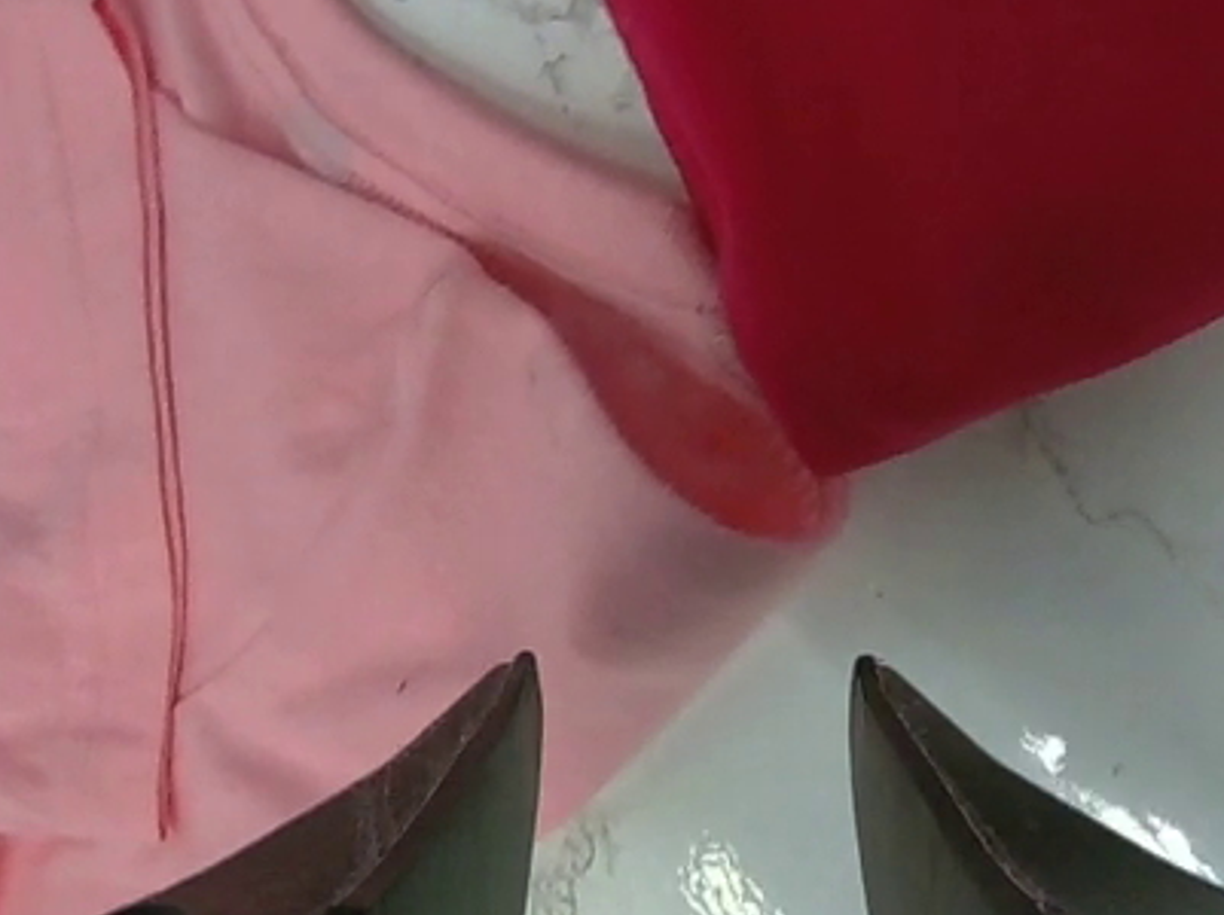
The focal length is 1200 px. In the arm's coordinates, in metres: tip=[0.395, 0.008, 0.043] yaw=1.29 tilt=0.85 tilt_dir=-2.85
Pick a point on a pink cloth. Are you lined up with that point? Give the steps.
Pink cloth: pixel (209, 388)
Spot straight below the gripper: (794, 642)
Gap right in the picture ≈ -0.123 m
Gap up in the picture ≈ 0.034 m
Picture right, in the arm's axes = (cos(yaw), sin(yaw)) = (cos(1.29), sin(1.29)) = (0.277, 0.961)
Picture up, in the arm's axes = (-sin(yaw), cos(yaw)) = (-0.961, 0.277)
Move = gap right × picture right + gap up × picture up = -0.123 × (0.277, 0.961) + 0.034 × (-0.961, 0.277) = (-0.067, -0.109) m
New position = tip + move = (0.395, 0.008) + (-0.067, -0.109) = (0.328, -0.101) m
Length of the move = √((-0.067)² + (-0.109)²) = 0.128 m
Lined up (within 0.02 m)? 0.128 ≥ 0.02, so no
